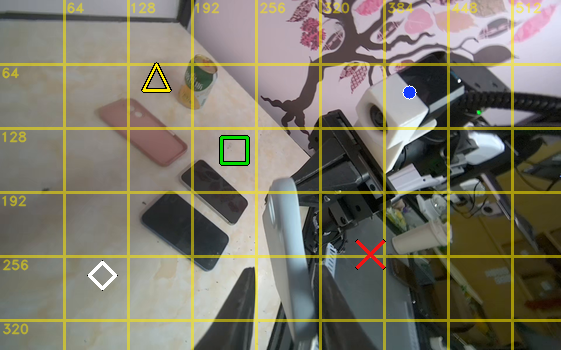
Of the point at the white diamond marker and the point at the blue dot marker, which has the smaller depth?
the point at the blue dot marker
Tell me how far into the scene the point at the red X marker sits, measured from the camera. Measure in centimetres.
68.9 cm
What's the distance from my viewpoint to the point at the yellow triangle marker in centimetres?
49.8 cm
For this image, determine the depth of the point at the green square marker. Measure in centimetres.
53.8 cm
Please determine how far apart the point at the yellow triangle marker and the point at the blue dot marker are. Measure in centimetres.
57.8 cm
